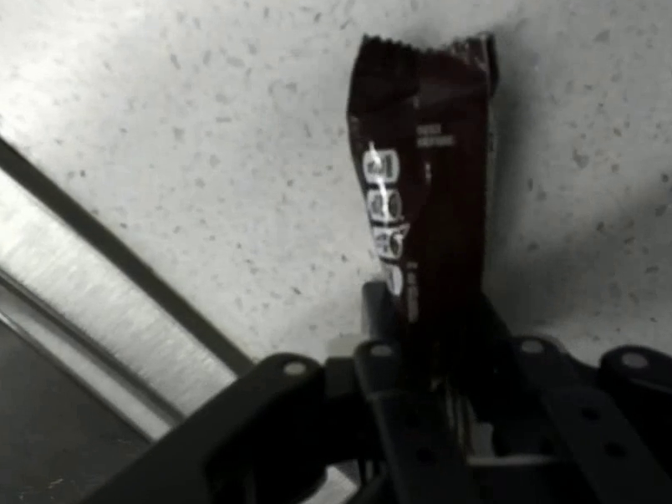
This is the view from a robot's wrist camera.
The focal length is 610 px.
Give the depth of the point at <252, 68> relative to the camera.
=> 151 millimeters
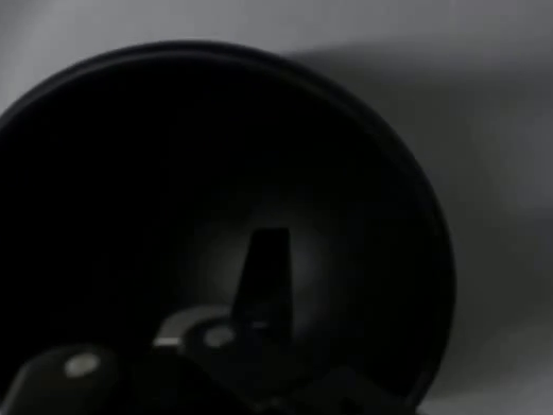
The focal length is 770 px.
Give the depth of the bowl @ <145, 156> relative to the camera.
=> 198 millimeters
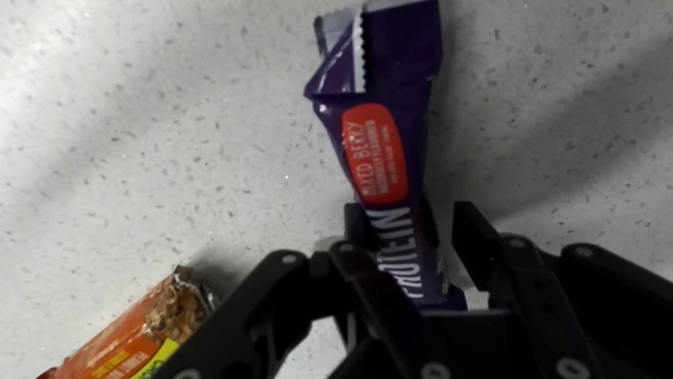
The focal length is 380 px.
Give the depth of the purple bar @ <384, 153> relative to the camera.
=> 133 millimeters
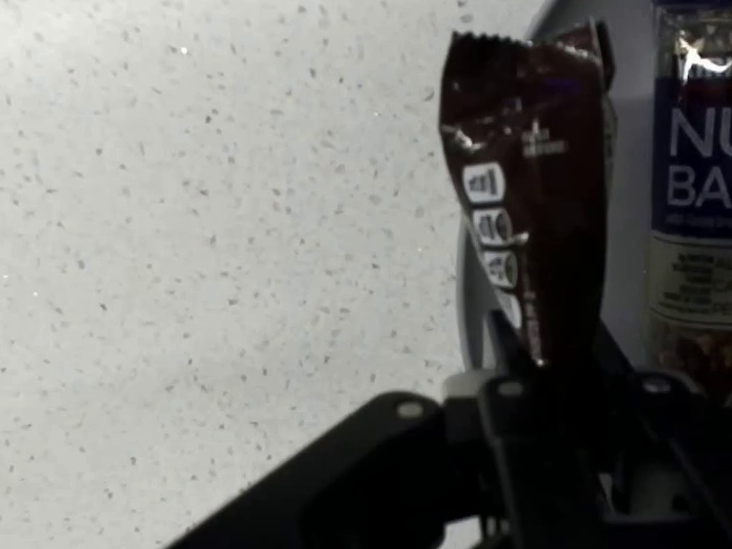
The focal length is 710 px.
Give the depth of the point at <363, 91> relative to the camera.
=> 214 millimeters
